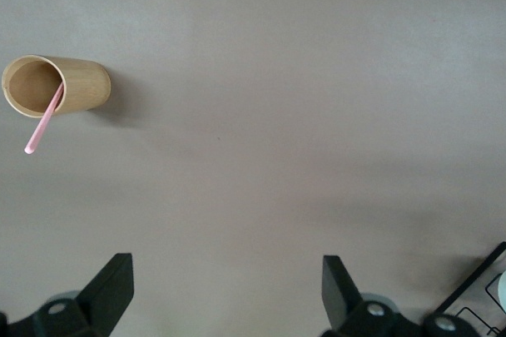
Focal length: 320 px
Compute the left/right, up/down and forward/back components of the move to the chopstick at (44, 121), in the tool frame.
left 9.4 inches, up 2.5 inches, forward 9.2 inches
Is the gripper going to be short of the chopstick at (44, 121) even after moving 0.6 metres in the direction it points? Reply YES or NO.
NO
